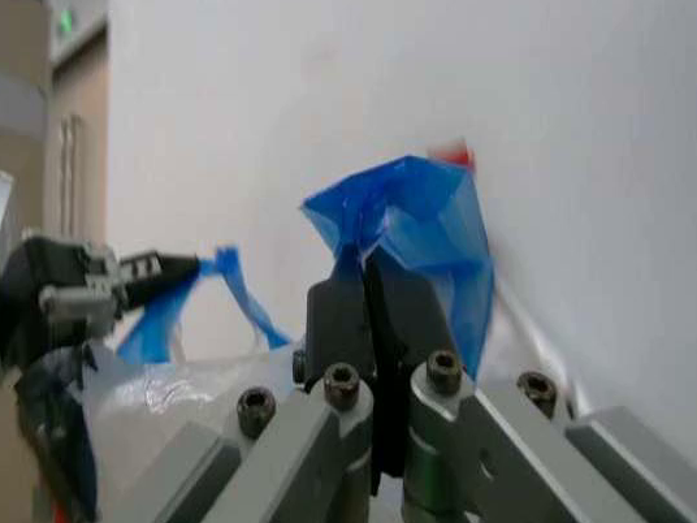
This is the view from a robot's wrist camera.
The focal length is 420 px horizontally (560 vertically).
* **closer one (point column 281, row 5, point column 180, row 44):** point column 281, row 5
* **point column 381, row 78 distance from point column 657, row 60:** 31 centimetres
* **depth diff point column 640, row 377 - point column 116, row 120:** -49 centimetres
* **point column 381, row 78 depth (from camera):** 61 centimetres
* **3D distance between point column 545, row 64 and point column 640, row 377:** 28 centimetres
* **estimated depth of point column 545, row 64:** 51 centimetres
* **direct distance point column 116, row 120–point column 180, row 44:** 23 centimetres
